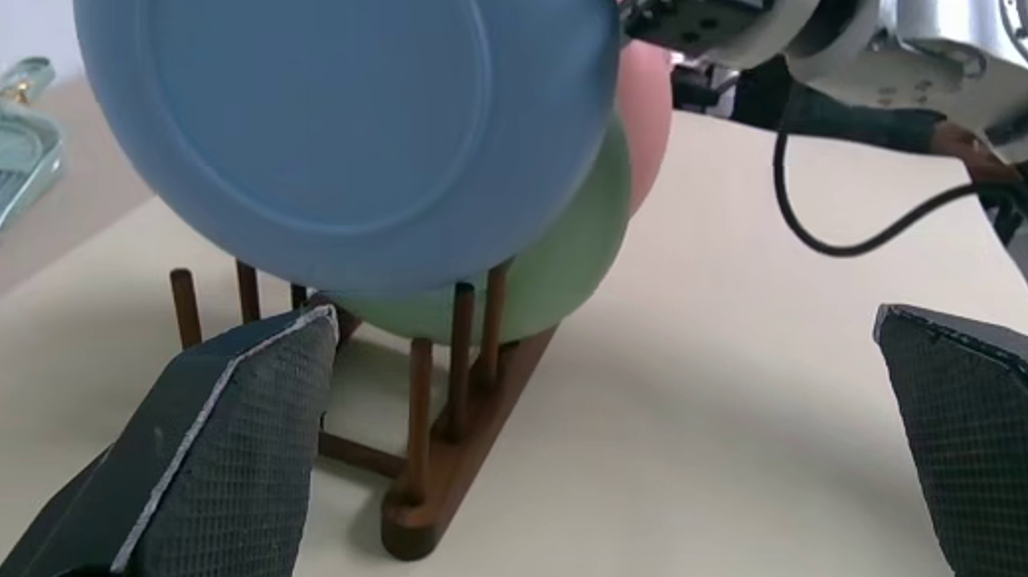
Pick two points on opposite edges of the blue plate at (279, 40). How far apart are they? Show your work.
Physical size ≈ 17.1 cm
Edges: (80, 40), (617, 40)
Apparent size = 617 - 80 = 537 px
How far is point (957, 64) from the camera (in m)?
0.260
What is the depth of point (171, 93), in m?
0.243
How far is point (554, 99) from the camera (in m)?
0.231
